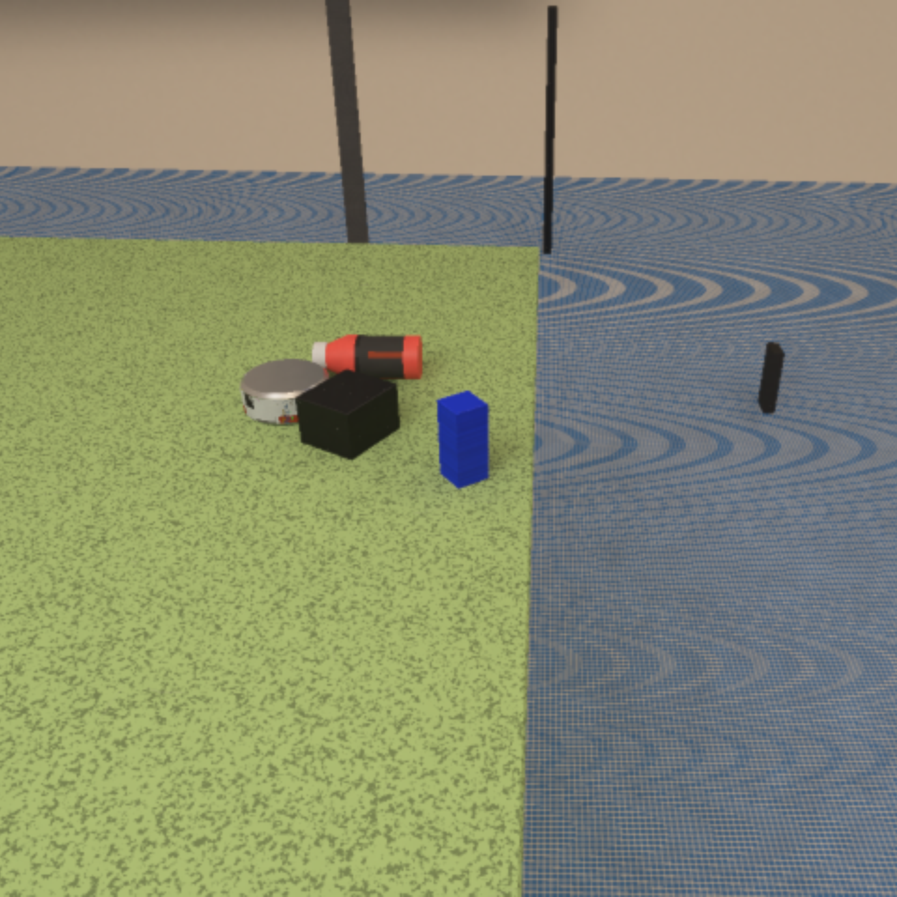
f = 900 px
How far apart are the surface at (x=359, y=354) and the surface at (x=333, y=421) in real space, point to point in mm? 144
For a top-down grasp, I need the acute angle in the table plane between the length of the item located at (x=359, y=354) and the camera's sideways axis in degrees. 5
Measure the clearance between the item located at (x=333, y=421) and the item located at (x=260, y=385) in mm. 17
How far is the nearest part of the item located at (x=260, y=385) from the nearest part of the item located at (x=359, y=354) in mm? 15
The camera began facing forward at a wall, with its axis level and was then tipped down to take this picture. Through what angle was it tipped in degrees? 31
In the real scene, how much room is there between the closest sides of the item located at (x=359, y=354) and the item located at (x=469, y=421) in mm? 163
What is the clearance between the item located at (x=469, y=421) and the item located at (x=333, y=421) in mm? 80
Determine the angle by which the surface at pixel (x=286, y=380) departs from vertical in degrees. 90
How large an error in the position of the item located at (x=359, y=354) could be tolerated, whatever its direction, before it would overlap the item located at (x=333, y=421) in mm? 57
